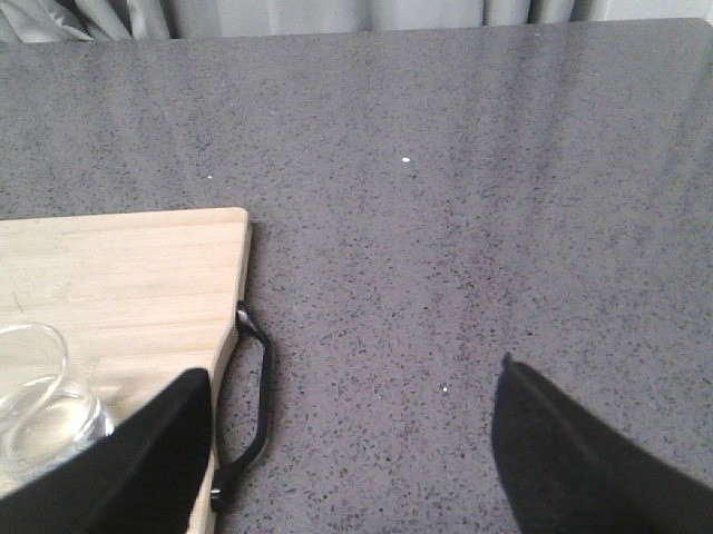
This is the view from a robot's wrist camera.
Comparing how far the spot at (528, 78) and the black strap handle seen at (265, 394) are from the camera, the nearer is the black strap handle seen at (265, 394).
Seen from the camera, the spot at (96, 376) lies at a depth of 27.6 cm.
Of the two, the spot at (231, 187) and the spot at (431, 480), the one nearest the camera is the spot at (431, 480).
The spot at (375, 353) has a depth from the camera of 30.2 cm.
In this image, the depth of the spot at (634, 154) is roughly 42.7 cm.
